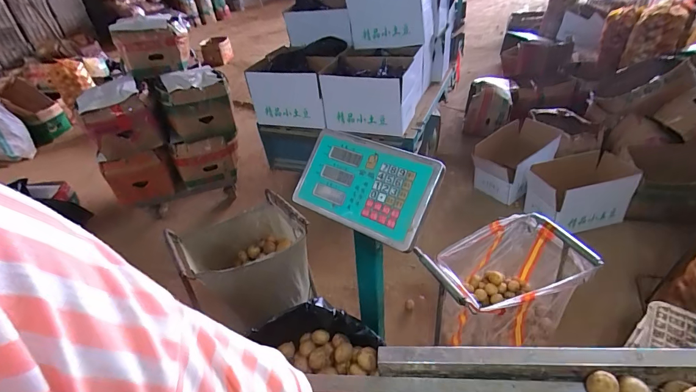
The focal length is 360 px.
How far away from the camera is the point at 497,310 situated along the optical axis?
719mm

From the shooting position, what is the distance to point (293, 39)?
2148 millimetres

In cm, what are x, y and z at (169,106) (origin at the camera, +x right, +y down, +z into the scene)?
(-90.0, -45.1, 181.7)

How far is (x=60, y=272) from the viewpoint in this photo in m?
0.15

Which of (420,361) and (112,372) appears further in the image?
(420,361)

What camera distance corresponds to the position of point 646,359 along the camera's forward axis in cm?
46.4

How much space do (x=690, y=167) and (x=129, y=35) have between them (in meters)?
2.86

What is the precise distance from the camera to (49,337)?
0.451 feet

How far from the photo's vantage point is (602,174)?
166.6cm

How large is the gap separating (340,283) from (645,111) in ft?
5.82

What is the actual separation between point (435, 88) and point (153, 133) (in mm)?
1500

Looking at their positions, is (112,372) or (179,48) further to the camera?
(179,48)

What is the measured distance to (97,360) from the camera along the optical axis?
0.508 ft

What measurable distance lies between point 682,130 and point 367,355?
1.94m

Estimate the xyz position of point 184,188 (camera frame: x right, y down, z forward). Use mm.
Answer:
(-846, -36, 1860)

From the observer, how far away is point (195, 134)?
186.4 cm

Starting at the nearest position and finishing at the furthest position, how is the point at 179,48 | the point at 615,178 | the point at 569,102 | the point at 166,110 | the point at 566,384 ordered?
the point at 566,384
the point at 615,178
the point at 166,110
the point at 179,48
the point at 569,102

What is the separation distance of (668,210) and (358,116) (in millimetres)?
1466

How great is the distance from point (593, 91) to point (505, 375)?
222.1 cm

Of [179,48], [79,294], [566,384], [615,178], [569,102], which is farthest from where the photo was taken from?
[569,102]

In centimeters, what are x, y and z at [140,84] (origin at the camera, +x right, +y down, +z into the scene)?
(-105.3, -56.6, 183.1)

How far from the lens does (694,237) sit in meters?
1.53

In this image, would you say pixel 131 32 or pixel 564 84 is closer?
pixel 131 32
